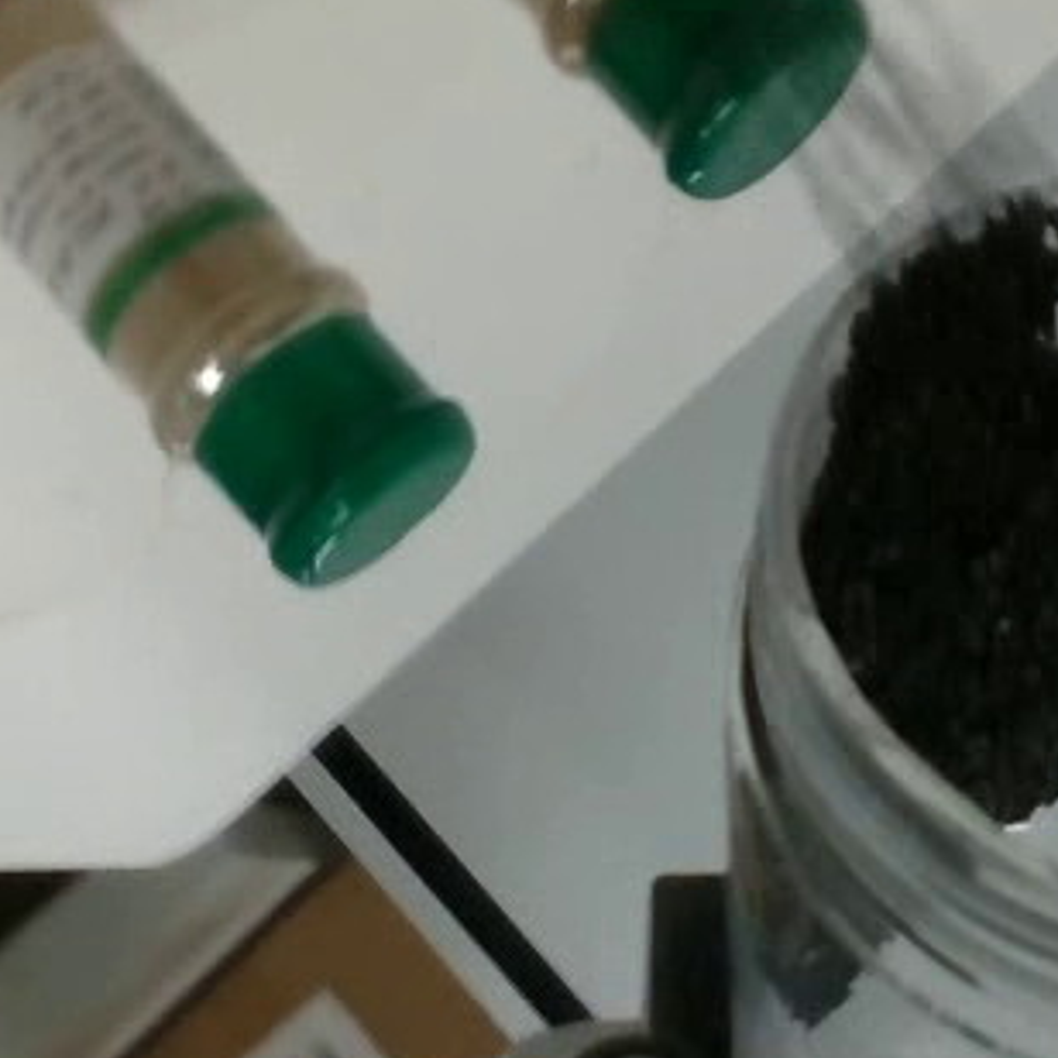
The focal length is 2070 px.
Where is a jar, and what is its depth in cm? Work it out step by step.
Location: (249, 345)
Edges: (91, 335), (258, 192)
Apparent size = sqrt((258 - 91)^2 + (335 - 192)^2) = 220 px
True size ≈ 3.2 cm
Depth = focal length * true size / apparent size = 2070 * 3.2 / 220 = 30.1 cm
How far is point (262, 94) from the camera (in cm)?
39.3
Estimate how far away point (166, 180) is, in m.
0.299
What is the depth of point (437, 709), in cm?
107.0
